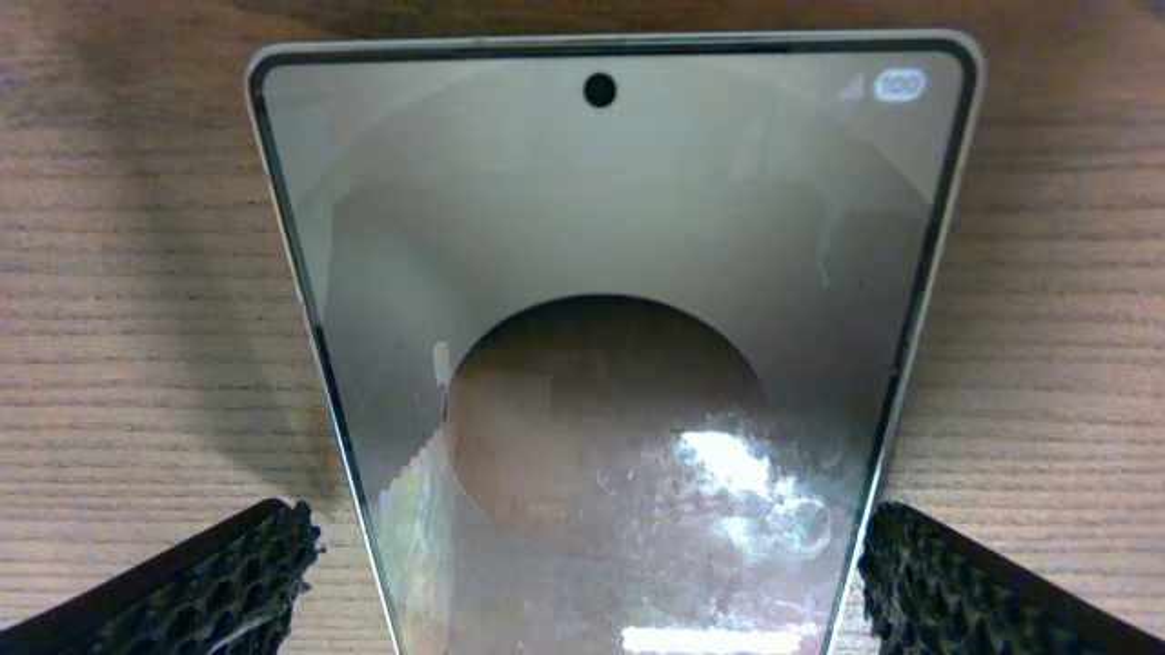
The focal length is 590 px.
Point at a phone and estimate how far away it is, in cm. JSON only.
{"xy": [612, 224], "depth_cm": 7.6}
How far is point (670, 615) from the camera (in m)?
0.11
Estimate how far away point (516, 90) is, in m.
0.07
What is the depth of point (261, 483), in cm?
10.2
